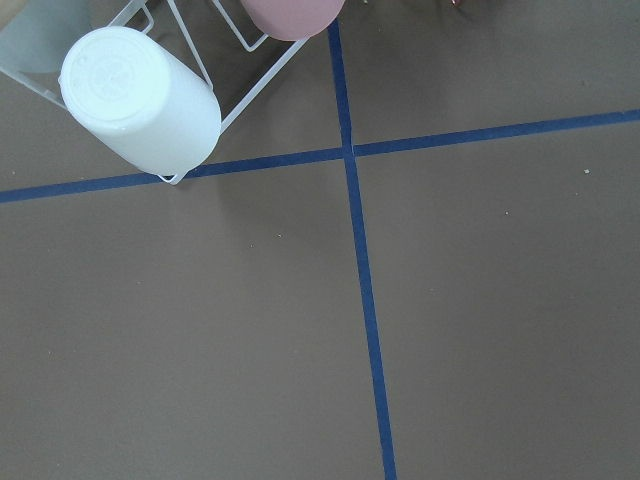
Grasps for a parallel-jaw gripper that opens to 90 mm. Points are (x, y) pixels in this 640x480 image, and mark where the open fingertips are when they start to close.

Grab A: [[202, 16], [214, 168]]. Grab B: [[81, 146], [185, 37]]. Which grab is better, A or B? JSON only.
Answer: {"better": "B", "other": "slips"}

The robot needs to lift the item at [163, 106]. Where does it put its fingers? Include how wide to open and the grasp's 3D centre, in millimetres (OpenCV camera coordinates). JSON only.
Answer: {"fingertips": [[98, 161], [188, 45]], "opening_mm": 84, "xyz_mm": [-101, -79, 265]}

